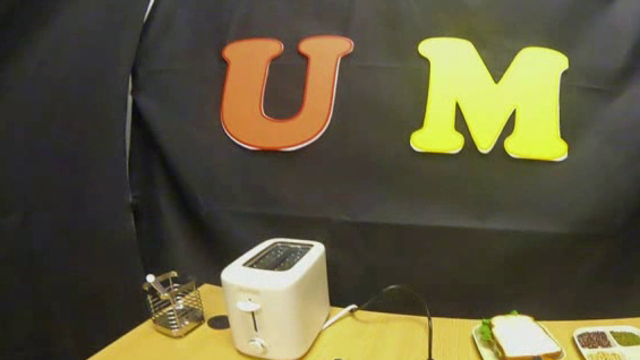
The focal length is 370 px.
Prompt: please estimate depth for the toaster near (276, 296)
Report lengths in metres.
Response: The depth is 0.472 metres.

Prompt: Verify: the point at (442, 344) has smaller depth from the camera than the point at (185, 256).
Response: Yep.

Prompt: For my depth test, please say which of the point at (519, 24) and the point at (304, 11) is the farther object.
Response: The farther one is the point at (304, 11).

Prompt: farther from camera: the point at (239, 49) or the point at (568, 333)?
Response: The point at (239, 49), by depth.

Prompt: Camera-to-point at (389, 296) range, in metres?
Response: 0.733 metres.

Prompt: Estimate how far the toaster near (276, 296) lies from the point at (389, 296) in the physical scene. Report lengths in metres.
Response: The distance is about 0.350 metres.

